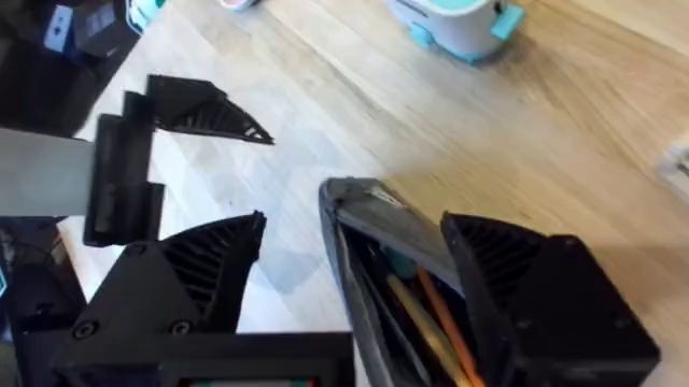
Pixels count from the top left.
pixel (x=264, y=266) range from camera (mm)	460
pixel (x=264, y=266) ↔ pixel (x=239, y=129) distance (mm)	194
range pixel (x=210, y=185) to pixel (x=367, y=348) (mm)	330
pixel (x=28, y=199) range from camera (mm)	262
shallower of pixel (x=210, y=185) and pixel (x=239, y=129)	pixel (x=239, y=129)
measured depth of pixel (x=636, y=68) (mm)	330
pixel (x=367, y=348) depth value (mm)	296
